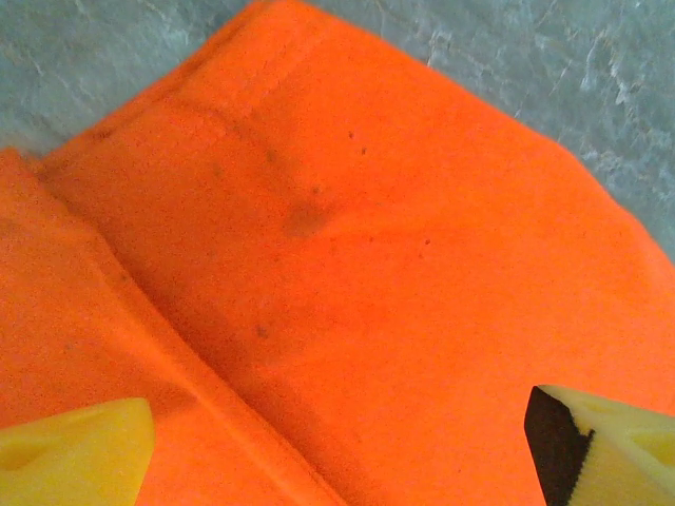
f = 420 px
Input: Gripper aimed at the orange cloth at pixel (373, 255), within 2.5 cm?
Output: yes
Input: how far is the orange cloth at pixel (373, 255) in front of gripper along the direction its pointing
I need it in centimetres.
Output: 7.6 cm
